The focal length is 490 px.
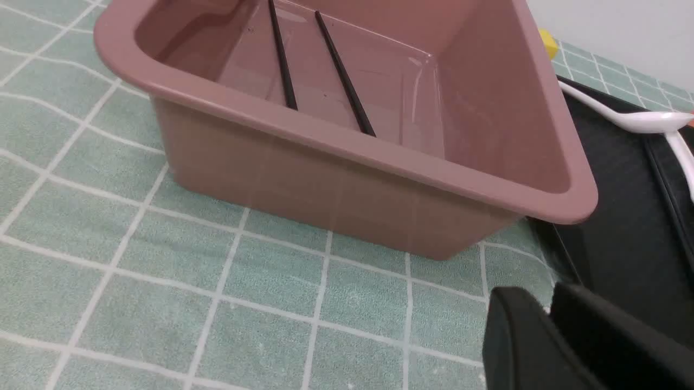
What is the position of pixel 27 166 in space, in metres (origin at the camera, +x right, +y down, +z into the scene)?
(-0.154, -0.017, 0.236)

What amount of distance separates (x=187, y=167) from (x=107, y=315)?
0.247 ft

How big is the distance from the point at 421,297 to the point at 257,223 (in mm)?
96

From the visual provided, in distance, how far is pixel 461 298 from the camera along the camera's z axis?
0.272m

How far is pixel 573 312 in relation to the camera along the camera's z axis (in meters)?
0.103

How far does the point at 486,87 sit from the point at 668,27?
376 mm

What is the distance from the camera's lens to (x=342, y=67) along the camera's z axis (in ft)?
1.263

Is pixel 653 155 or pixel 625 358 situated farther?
pixel 653 155

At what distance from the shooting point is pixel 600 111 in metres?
0.451

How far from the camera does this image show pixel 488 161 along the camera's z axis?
304 millimetres

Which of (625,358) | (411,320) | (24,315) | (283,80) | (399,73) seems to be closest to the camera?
(625,358)

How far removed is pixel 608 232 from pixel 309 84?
24.0 centimetres

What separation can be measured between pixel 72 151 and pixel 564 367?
0.813ft

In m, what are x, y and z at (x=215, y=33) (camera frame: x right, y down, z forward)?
(-0.084, -0.105, 0.309)

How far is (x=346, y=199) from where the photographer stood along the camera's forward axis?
0.237m

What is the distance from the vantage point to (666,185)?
0.413m

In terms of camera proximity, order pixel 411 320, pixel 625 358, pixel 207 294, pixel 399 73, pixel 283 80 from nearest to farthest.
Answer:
1. pixel 625 358
2. pixel 207 294
3. pixel 411 320
4. pixel 283 80
5. pixel 399 73

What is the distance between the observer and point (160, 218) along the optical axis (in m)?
0.241

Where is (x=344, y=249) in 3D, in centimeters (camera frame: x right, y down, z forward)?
(-0.3, 2.6, 26.7)

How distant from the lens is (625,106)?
0.482 metres

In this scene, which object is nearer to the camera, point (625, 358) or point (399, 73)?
point (625, 358)

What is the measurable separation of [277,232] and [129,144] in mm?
93

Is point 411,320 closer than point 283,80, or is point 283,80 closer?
point 411,320
